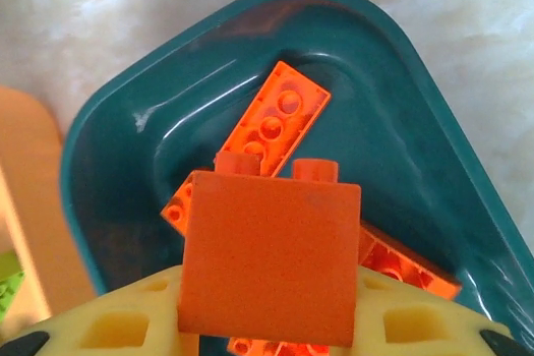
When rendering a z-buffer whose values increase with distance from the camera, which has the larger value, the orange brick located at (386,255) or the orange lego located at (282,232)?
the orange brick
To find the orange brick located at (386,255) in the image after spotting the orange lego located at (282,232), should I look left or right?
right
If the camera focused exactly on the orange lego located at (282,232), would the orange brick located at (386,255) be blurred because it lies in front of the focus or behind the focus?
behind the focus
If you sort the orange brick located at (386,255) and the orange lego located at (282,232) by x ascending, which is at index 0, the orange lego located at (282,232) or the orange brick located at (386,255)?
the orange lego
